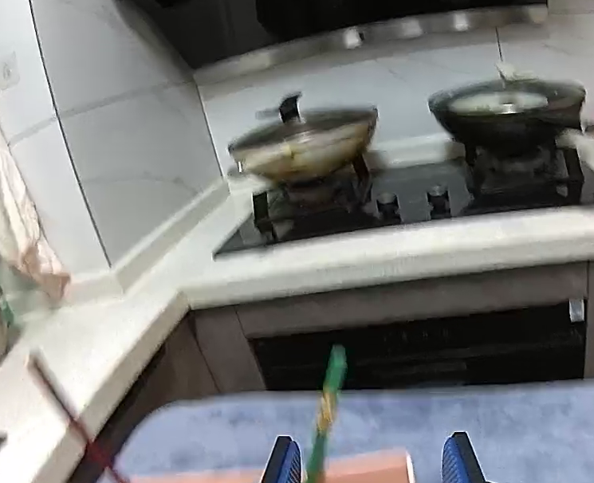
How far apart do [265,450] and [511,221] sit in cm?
53.2

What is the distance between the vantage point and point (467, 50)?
1129 millimetres

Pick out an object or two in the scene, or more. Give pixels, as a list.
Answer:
- green chopstick [320, 440]

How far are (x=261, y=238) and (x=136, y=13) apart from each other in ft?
2.13

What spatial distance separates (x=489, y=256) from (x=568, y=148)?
0.34 m

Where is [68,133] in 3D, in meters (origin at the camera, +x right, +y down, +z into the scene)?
(-0.419, -0.209, 0.823)

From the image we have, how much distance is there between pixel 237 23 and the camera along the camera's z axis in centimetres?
111.9

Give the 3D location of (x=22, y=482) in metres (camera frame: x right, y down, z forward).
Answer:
(-0.329, 0.254, 0.457)

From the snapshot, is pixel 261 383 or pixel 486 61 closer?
pixel 261 383

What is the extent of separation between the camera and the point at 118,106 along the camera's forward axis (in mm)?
982

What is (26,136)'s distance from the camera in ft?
2.71

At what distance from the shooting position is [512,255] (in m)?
0.70

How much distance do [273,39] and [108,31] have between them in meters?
0.40

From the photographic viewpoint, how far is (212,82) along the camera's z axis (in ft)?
4.30

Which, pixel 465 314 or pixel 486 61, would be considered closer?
pixel 465 314

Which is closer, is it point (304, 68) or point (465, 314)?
point (465, 314)

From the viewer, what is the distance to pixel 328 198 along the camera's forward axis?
1044 mm

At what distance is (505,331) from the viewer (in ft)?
2.49
